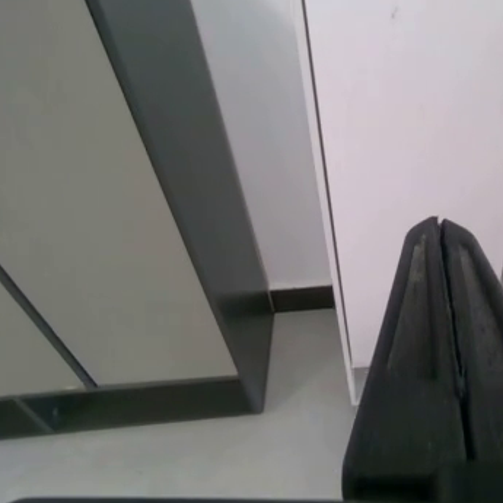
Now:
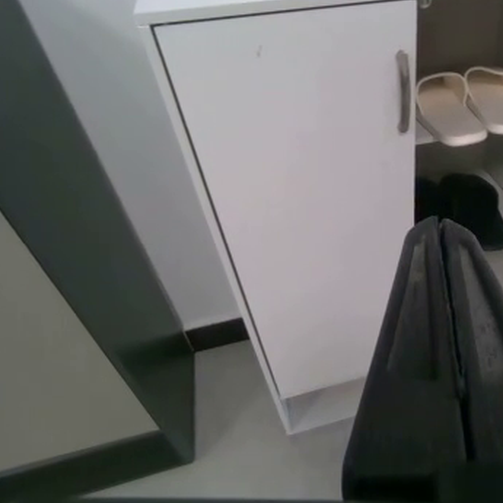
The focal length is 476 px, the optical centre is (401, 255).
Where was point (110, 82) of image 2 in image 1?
[242, 42]
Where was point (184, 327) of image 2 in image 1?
[269, 287]
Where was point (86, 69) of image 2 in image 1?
[224, 28]
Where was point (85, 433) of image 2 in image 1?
[175, 366]
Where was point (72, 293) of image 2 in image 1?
[187, 231]
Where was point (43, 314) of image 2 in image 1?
[159, 246]
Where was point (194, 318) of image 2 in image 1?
[281, 280]
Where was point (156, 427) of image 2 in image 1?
[236, 373]
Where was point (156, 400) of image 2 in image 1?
[240, 347]
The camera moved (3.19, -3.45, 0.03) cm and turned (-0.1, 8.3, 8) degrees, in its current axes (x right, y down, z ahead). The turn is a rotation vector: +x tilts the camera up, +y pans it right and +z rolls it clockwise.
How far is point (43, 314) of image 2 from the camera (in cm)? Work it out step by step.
Same point in image 1: (159, 246)
Lens distortion: small
Without the rotation = (159, 246) rotated by (0.1, -8.3, -8) degrees = (66, 286)
Shift in y = 286 - 314 = -28 px
Pixels from centre = 286 - 255 = 31 px
Depth = (focal length × move down - pixels from centre × move ahead) / shift = (476 × (-3.45) - 31 × 0.03) / (-28) = (-1642.2 - 0.93) / (-28) = -1643.13 / (-28) = 58.7 cm
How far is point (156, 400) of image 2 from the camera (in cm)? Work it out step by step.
Same point in image 1: (240, 347)
Lens distortion: small
Without the rotation = (240, 347) rotated by (0.1, -8.3, -8) degrees = (175, 379)
Shift in y = 379 - 400 = -21 px
Pixels from centre = 379 - 255 = 124 px
Depth = (focal length × move down - pixels from centre × move ahead) / shift = (476 × (-3.45) - 124 × 0.03) / (-21) = (-1642.2 - 3.72) / (-21) = -1645.92 / (-21) = 78.4 cm
